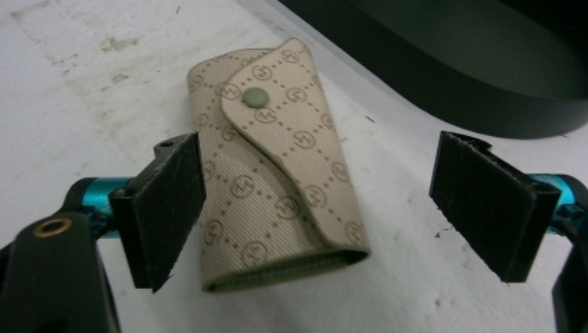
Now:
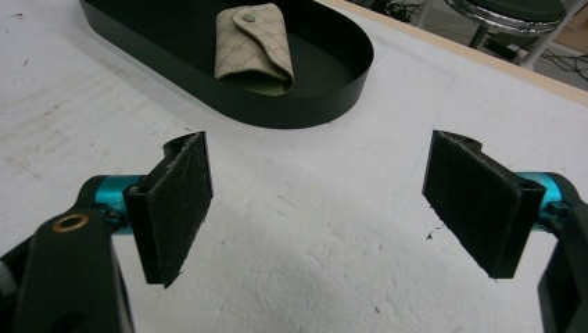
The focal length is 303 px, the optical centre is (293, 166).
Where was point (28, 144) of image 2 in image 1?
[186, 115]
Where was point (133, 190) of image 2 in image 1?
on the gripper
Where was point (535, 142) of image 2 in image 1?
out of view
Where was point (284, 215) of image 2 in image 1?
hidden
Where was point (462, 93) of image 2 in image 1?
out of view
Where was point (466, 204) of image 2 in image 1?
on the gripper
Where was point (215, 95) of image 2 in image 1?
[415, 77]
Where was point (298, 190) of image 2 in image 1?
hidden
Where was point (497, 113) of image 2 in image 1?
out of view
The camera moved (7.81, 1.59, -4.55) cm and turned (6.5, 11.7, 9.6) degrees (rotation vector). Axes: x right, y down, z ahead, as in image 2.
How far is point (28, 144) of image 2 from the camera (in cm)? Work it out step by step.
In image 1: (186, 115)
Lens distortion: small
With the camera's turn undone = (186, 115) rotated by (-6.5, -11.7, -9.6) degrees = (107, 172)
Disparity in x = 107 - 28 = 79 px
Pixels from centre = 107 - 293 = -186 px
Depth = (focal length * move right - pixels from centre * move ahead) / disparity = (303 * 7.81 - (-186) * (-4.55)) / 79 = (2366.43 - 846.3) / 79 = 1520.13 / 79 = 19.2 cm
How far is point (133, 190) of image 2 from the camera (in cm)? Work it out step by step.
In image 1: it moves with the camera, so can't triangulate
Depth: about 7.0 cm
